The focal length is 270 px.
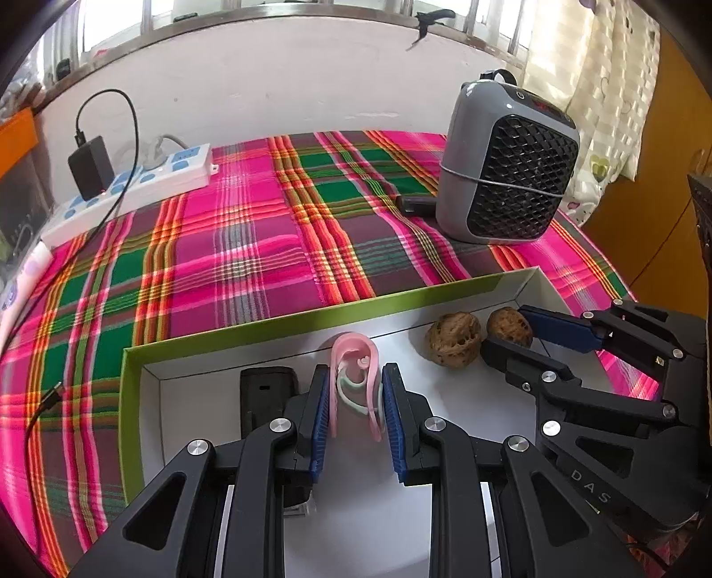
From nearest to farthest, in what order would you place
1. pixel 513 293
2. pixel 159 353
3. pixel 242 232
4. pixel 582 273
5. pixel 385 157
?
pixel 159 353, pixel 513 293, pixel 242 232, pixel 582 273, pixel 385 157

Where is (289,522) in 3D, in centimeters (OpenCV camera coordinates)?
(-2.9, 9.5, 8.8)

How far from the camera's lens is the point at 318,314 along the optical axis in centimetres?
11.6

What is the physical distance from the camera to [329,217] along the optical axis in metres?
0.210

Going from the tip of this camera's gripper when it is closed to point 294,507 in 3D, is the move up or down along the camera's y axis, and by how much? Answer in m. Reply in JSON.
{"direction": "down", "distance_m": 0.051}

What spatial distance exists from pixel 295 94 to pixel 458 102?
31.8 centimetres

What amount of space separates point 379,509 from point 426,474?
0.181 ft

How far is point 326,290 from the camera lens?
16.6cm

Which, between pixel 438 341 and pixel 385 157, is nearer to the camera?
pixel 438 341

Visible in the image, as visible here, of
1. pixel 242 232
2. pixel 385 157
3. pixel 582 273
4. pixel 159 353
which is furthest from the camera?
pixel 385 157

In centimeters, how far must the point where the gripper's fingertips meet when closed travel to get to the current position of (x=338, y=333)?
2.1

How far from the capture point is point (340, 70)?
0.317 metres

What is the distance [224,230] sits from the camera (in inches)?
7.57

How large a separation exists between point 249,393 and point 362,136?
1.206ft

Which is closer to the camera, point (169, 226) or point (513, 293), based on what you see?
point (513, 293)

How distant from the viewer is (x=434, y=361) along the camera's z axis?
0.138m

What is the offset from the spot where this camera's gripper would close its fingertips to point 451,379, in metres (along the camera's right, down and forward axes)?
(0.051, 0.007, 0.005)

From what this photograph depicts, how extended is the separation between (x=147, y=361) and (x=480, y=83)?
0.245m

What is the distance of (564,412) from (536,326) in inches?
2.78

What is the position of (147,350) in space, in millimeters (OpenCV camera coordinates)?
(-94, 22, 96)

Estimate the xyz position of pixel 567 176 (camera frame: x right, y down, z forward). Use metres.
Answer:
(0.168, -0.100, 0.152)

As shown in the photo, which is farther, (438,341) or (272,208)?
(272,208)

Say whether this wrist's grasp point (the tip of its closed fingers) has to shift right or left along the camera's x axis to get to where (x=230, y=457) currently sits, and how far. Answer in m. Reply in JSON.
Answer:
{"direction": "left", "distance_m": 0.036}

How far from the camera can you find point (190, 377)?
0.121 meters

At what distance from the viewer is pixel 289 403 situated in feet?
0.294

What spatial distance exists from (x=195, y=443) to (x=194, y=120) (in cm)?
44.2

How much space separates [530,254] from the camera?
8.29 inches
